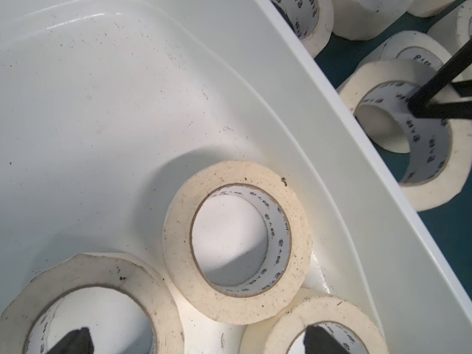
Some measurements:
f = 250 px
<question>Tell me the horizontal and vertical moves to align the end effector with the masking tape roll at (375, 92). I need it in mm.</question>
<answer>Go 145 millimetres to the right and 55 millimetres up.</answer>
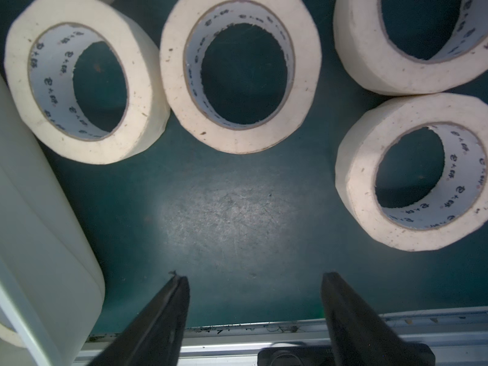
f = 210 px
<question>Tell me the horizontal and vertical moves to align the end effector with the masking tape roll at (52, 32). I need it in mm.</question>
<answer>Go 151 millimetres to the left and 111 millimetres up.</answer>
